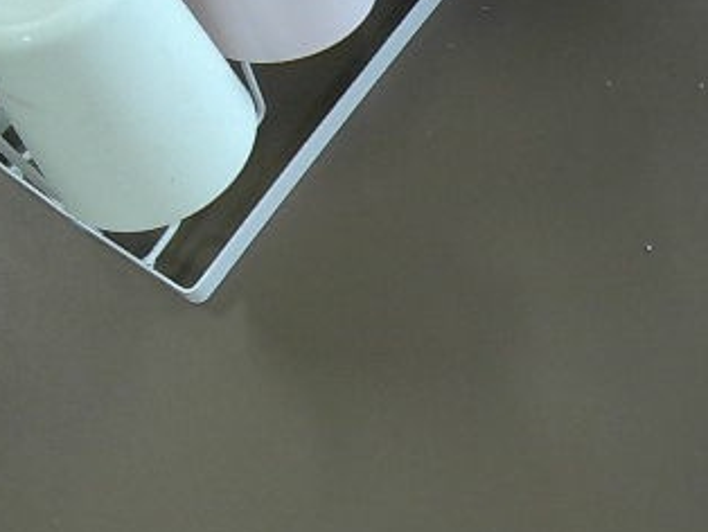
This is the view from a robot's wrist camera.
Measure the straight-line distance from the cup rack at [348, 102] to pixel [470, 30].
6.3 centimeters
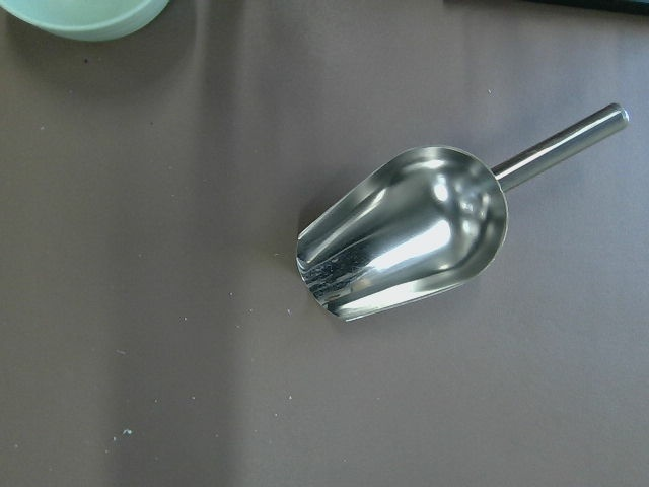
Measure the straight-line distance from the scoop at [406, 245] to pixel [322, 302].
7.2 centimeters
